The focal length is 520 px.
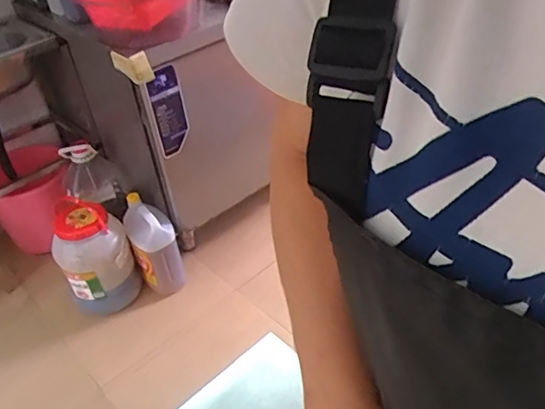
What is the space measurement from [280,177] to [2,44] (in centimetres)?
162.0

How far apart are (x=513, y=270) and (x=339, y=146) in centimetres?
7.5

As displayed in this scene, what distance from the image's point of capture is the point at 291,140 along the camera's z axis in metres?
0.338

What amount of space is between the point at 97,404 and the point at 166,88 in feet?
2.857

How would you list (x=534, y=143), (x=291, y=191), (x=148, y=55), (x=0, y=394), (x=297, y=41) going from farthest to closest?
(x=0, y=394)
(x=148, y=55)
(x=291, y=191)
(x=297, y=41)
(x=534, y=143)

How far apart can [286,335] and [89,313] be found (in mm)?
681

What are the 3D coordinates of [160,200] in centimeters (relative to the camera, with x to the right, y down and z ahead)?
(-36.1, -1.2, 165.8)

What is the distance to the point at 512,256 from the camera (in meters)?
0.155

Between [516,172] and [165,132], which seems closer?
[516,172]

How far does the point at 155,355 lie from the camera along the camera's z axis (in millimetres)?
1506

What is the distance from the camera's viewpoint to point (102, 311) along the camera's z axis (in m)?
1.634

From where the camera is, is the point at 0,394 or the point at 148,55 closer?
the point at 148,55

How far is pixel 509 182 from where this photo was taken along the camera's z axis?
15.3 centimetres

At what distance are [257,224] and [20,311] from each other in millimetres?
837

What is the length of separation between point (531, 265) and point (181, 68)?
1320 millimetres

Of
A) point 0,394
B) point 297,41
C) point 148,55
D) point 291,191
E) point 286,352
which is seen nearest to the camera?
point 297,41

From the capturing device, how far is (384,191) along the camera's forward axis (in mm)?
183

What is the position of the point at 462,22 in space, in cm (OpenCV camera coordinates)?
(5.8, -5.5, 15.6)

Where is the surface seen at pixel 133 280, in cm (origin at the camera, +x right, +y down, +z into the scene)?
(-44.5, 24.2, 164.6)

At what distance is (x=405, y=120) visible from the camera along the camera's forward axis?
0.175 metres

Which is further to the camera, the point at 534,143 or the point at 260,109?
the point at 260,109

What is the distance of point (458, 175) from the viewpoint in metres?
0.162

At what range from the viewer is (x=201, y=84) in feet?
4.792
